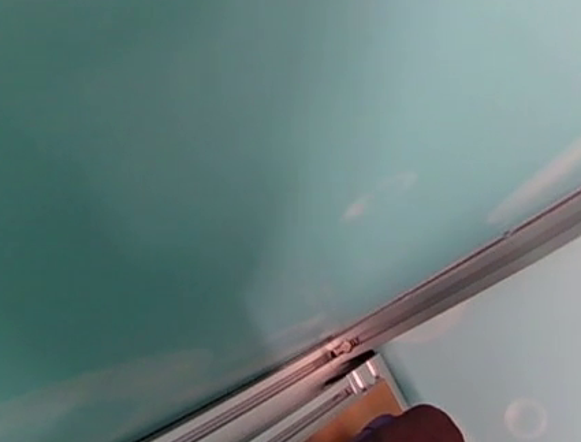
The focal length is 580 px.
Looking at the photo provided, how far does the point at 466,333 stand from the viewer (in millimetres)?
572

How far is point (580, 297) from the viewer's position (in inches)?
19.52

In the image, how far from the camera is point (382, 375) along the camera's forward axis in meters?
0.61

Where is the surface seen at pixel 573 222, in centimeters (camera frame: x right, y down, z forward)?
(24.8, -0.3, 46.3)

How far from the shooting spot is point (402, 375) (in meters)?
0.62

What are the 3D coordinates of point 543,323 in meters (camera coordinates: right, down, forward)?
(0.248, 0.097, 0.521)

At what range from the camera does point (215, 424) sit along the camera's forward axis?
1.574ft

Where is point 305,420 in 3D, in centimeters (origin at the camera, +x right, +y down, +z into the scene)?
(1.3, 18.1, 50.5)

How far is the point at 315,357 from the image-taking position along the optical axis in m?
0.60

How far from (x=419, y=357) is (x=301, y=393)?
14.3 centimetres

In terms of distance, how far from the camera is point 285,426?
491mm

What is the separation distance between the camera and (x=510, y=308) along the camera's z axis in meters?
0.54

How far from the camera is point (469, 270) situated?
1.720 ft
